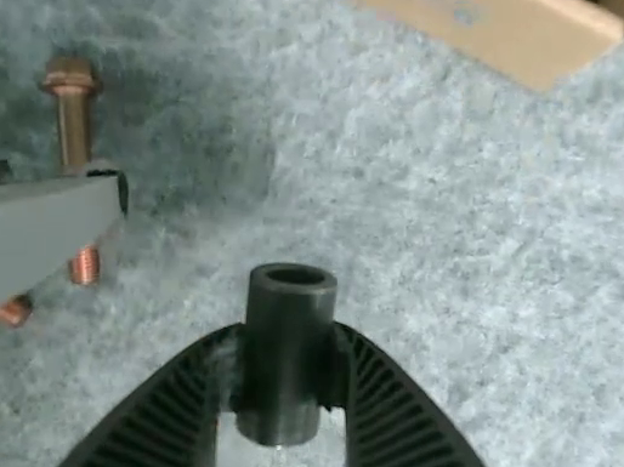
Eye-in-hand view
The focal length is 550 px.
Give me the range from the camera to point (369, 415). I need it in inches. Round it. 4 inches
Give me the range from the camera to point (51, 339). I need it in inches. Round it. 7 inches
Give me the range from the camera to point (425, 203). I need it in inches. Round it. 7 inches
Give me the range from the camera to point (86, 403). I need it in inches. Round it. 7 inches
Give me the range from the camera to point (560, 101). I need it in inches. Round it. 8 inches
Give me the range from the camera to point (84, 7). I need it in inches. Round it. 8 inches
